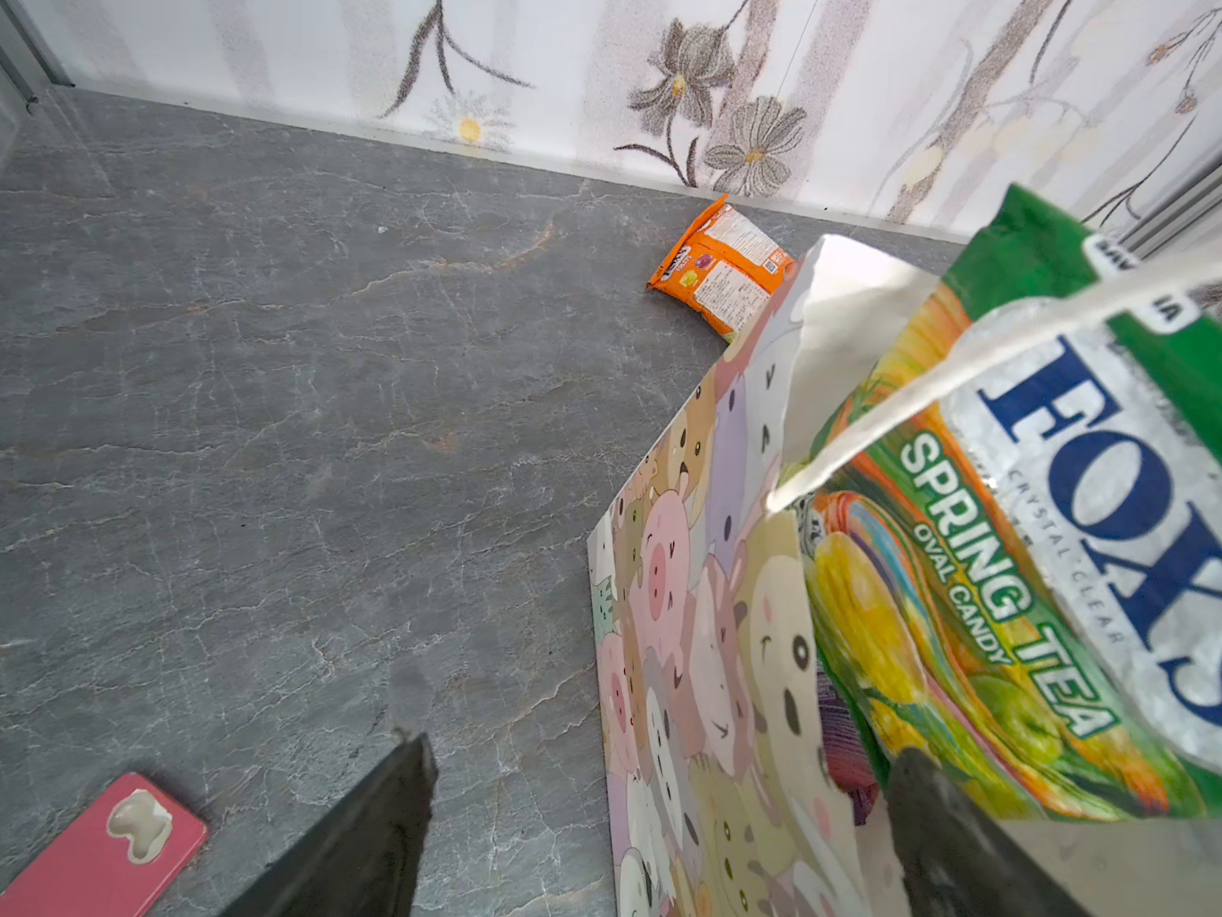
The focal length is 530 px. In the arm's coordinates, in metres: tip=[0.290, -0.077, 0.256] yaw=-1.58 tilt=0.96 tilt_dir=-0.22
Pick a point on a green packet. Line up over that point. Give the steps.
Green packet: at (1061, 543)
Going straight down, the gripper lands at: (532, 759)
Gap right in the picture ≈ 0.069 m
Gap up in the picture ≈ 0.036 m
Picture right, in the arm's axes = (cos(yaw), sin(yaw)) = (cos(-1.58), sin(-1.58)) = (-0.009, -1.000)
Picture up, in the arm's axes = (-sin(yaw), cos(yaw)) = (1.000, -0.009)
Move = gap right × picture right + gap up × picture up = 0.069 × (-0.009, -1.000) + 0.036 × (1.000, -0.009) = (0.035, -0.069) m
Goal = tip + move = (0.290, -0.077) + (0.035, -0.069) = (0.325, -0.146) m
Distance to move = √(0.035² + (-0.069)²) = 0.077 m
Lined up before moving (within 0.02 m)? 0.077 ≥ 0.02, so no
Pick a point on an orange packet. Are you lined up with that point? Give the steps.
Orange packet: at (725, 267)
Going straight down, the gripper lands at: (532, 759)
Gap right in the picture ≈ 0.131 m
Gap up in the picture ≈ 0.363 m
Picture right, in the arm's axes = (cos(yaw), sin(yaw)) = (cos(-1.58), sin(-1.58)) = (-0.009, -1.000)
Picture up, in the arm's axes = (-sin(yaw), cos(yaw)) = (1.000, -0.009)
Move = gap right × picture right + gap up × picture up = 0.131 × (-0.009, -1.000) + 0.363 × (1.000, -0.009) = (0.362, -0.134) m
Goal = tip + move = (0.290, -0.077) + (0.362, -0.134) = (0.652, -0.211) m
Distance to move = √(0.362² + (-0.134)²) = 0.386 m
Lined up (within 0.02 m)? 0.386 ≥ 0.02, so no
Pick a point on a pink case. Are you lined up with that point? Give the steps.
Pink case: at (79, 897)
Going straight down, the gripper lands at: (532, 759)
Gap right in the picture ≈ -0.190 m
Gap up in the picture ≈ -0.047 m
Picture right, in the arm's axes = (cos(yaw), sin(yaw)) = (cos(-1.58), sin(-1.58)) = (-0.009, -1.000)
Picture up, in the arm's axes = (-sin(yaw), cos(yaw)) = (1.000, -0.009)
Move = gap right × picture right + gap up × picture up = -0.190 × (-0.009, -1.000) + (-0.047) × (1.000, -0.009) = (-0.045, 0.190) m
Goal = tip + move = (0.290, -0.077) + (-0.045, 0.190) = (0.245, 0.113) m
Distance to move = √((-0.045)² + 0.190²) = 0.195 m
Lined up (within 0.02 m)? 0.195 ≥ 0.02, so no
